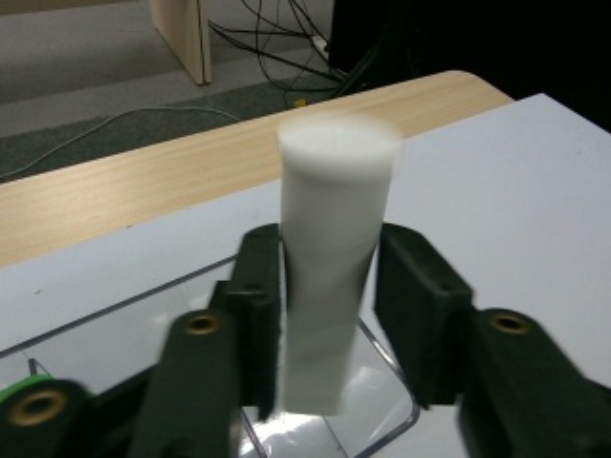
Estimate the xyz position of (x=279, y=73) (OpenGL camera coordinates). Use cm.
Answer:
(-10.6, 63.1, -167.7)

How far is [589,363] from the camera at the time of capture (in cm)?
22.1

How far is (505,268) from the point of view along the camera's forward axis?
0.26 m

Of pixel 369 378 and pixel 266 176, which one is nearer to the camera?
pixel 369 378

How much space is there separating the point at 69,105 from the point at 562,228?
159.4 centimetres

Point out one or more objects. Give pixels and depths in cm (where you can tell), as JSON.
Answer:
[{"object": "white tabletop", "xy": [579, 191], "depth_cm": 31.6}, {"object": "upright white cylinder", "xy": [333, 266]}, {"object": "clear plastic holder", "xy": [373, 401]}]

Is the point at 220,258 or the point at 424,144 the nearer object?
the point at 220,258

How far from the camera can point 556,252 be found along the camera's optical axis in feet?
0.89

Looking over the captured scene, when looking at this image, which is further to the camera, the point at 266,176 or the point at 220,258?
the point at 266,176

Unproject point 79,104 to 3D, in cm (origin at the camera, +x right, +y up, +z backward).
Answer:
(-80.7, 44.6, -145.0)

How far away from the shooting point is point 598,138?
0.36m

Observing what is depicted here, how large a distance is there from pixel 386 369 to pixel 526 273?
116mm

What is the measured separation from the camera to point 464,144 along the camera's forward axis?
1.120 ft

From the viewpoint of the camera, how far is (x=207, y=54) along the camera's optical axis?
1497mm

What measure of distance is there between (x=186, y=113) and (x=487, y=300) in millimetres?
1416

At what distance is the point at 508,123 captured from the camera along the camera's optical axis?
368 mm

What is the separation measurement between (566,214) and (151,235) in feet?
0.93

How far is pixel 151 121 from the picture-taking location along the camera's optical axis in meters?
1.43
